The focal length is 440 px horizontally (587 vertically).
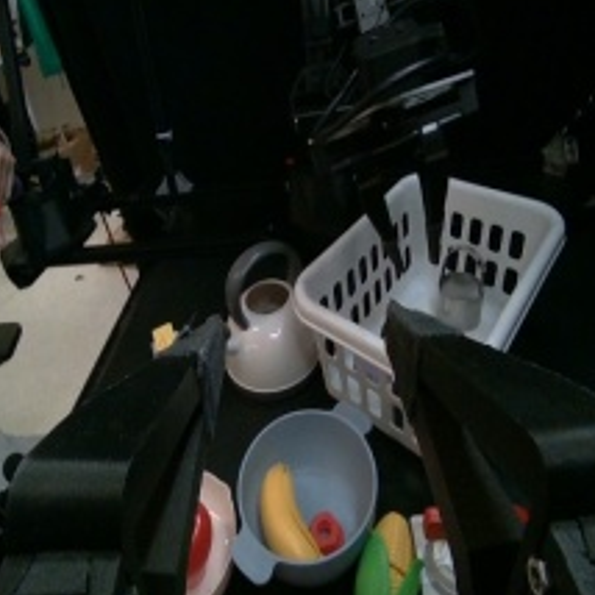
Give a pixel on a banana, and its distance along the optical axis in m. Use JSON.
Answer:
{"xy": [282, 515], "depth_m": 0.380}

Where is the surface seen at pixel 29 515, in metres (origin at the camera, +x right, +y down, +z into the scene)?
(-0.043, 0.026, 0.069)

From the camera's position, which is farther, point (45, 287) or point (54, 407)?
point (45, 287)

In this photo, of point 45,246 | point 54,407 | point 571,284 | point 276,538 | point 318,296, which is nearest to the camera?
point 276,538

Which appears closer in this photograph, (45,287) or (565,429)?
(565,429)

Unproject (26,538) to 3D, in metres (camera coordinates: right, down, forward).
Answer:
(-0.044, 0.029, 0.069)

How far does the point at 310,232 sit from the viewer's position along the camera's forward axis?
28.08 inches

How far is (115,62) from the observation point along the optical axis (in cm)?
76.8

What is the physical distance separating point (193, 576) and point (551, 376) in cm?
34.5

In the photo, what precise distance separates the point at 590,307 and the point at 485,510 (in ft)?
1.864

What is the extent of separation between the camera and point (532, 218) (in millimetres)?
530

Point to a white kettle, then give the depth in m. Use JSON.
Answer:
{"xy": [268, 335], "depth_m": 0.504}

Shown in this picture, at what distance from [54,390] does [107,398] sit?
66.69 inches

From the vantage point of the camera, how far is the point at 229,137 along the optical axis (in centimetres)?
80.7

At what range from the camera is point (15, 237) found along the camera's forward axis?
2.410ft

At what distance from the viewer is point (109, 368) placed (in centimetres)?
58.2

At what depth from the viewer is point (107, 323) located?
1775 millimetres

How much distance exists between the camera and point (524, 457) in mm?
78

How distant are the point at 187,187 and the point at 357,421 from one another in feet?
1.863
